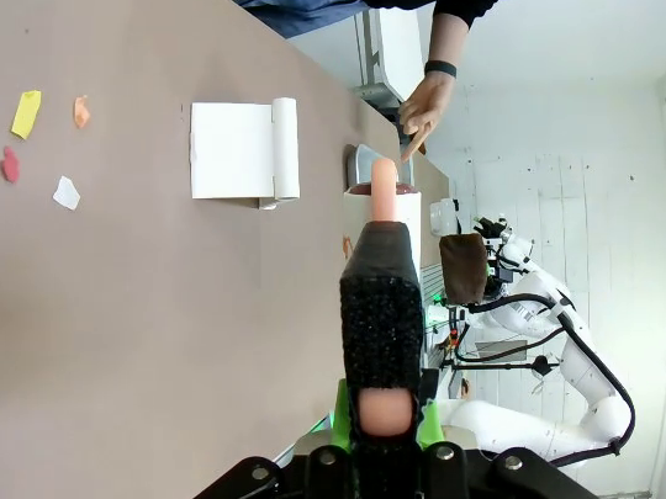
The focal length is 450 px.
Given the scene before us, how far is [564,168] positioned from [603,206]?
485 millimetres

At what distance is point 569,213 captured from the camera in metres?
3.514

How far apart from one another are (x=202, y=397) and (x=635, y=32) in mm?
3525

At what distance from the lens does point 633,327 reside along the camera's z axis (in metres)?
3.282

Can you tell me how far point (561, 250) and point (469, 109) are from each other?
4.990ft

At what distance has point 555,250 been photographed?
358.8 cm

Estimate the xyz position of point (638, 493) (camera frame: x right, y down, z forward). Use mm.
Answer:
(2996, 2407, 3206)

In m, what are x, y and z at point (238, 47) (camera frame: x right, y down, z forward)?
(-0.122, -0.258, 0.524)

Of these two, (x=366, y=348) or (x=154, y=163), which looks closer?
(x=366, y=348)

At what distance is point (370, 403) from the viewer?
9.7cm

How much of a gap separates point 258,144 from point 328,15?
1.587 ft

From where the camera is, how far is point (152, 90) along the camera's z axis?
38.8cm

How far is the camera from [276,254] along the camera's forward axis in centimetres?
59.8

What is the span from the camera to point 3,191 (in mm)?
249

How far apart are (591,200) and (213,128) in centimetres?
380.1

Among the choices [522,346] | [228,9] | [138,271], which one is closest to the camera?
[138,271]

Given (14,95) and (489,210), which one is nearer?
(14,95)

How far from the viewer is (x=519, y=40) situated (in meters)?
2.964

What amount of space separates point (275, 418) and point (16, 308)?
38.4cm

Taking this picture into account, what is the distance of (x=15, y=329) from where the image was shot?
0.254m

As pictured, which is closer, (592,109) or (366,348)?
(366,348)

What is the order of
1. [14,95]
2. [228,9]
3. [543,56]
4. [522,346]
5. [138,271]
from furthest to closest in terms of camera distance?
[543,56], [522,346], [228,9], [138,271], [14,95]

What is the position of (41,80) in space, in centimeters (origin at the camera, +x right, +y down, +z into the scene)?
(-22.3, -12.9, 27.4)
